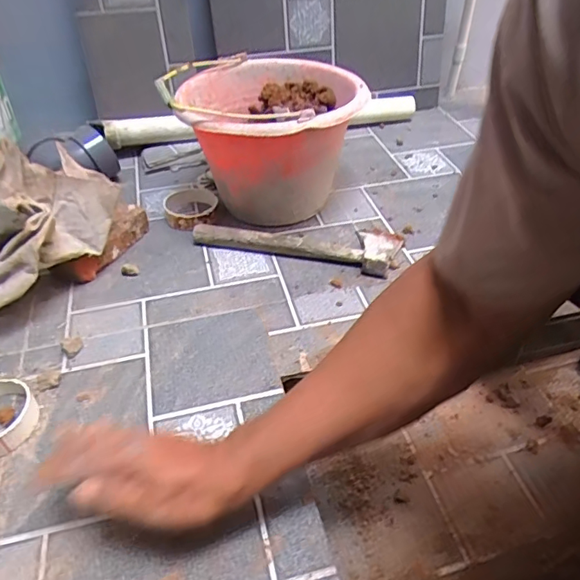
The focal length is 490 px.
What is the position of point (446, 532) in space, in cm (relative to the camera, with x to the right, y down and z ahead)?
(17.0, 26.3, 53.8)

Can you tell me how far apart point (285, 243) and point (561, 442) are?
0.45m

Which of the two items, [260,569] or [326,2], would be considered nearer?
[260,569]

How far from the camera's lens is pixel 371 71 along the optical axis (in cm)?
110.6

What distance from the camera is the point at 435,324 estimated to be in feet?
1.27

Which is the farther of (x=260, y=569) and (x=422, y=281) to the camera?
(x=260, y=569)

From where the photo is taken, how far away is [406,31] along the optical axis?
1.11 m

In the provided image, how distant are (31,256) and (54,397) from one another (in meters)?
0.18

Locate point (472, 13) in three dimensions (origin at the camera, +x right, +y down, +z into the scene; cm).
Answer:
(42.9, -64.8, 116.0)

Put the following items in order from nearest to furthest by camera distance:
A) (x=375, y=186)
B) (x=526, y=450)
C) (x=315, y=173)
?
(x=526, y=450) → (x=315, y=173) → (x=375, y=186)

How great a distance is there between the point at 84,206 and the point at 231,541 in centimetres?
49.1

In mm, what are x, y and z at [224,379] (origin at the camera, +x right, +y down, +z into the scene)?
(-78, 106, 591)

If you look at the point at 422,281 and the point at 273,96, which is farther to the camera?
the point at 273,96

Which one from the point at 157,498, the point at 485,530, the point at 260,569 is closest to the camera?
the point at 157,498

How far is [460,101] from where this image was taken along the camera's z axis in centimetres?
127.6

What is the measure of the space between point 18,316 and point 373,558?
21.36 inches

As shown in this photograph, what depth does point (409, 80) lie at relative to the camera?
1.16 meters

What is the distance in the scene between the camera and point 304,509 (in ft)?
1.56

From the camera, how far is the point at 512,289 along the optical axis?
32.8 centimetres

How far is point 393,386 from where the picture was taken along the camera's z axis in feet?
1.29

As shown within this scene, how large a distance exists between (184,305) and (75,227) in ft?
0.63

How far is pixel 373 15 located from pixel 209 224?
64.5 centimetres

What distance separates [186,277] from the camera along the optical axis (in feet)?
2.40
